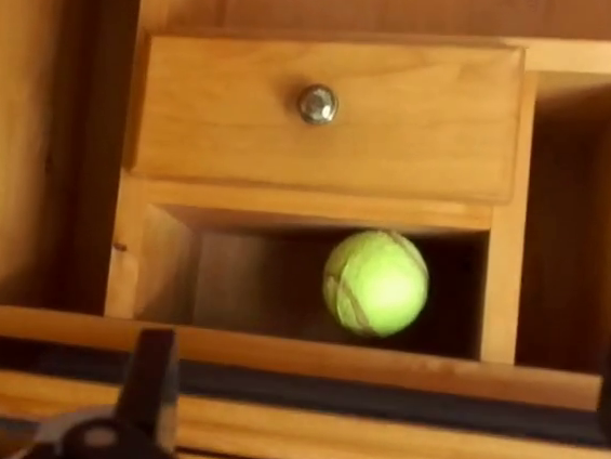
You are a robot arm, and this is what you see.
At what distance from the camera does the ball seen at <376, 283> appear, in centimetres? 46.0
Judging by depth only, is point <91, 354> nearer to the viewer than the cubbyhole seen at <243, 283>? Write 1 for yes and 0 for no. 1
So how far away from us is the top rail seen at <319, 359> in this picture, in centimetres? 44.1
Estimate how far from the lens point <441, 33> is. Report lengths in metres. 0.584
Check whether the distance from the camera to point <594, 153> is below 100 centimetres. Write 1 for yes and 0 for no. 1
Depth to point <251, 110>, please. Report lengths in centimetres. 44.5
